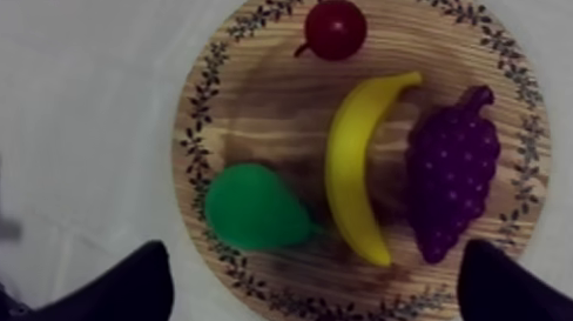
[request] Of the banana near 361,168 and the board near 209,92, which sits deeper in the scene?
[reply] The board.
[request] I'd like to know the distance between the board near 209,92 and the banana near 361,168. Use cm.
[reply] 14.3cm.
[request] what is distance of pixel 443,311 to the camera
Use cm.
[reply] 32.3cm.
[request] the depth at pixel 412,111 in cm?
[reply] 34.5cm.
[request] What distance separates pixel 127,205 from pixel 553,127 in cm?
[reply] 37.2cm.
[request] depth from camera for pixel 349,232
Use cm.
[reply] 32.3cm.
